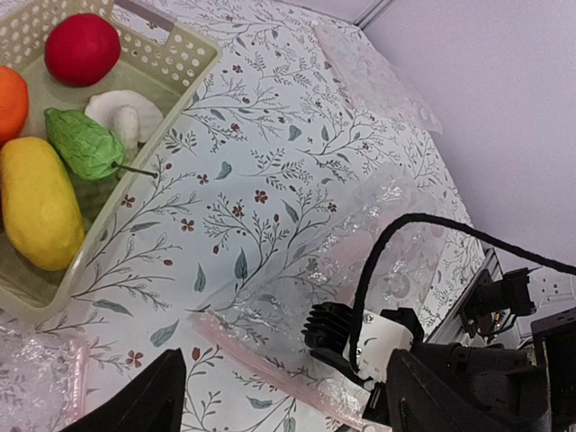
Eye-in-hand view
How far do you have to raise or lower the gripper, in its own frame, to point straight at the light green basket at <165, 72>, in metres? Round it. Go 0.10 metres up.
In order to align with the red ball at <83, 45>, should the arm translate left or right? Left, no doubt.
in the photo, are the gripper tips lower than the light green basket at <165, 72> Yes.
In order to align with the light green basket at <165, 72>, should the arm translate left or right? Left, no doubt.
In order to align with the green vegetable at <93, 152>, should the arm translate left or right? Left, no doubt.
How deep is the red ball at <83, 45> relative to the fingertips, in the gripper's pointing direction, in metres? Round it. 0.19 metres forward.
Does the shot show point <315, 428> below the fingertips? Yes.
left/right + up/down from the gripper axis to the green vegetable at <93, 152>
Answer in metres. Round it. Go 0.13 metres left and 0.05 metres up.
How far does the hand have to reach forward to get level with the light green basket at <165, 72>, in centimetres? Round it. Something like 29 centimetres.
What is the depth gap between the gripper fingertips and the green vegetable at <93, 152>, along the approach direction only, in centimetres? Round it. Looks like 12 centimetres.
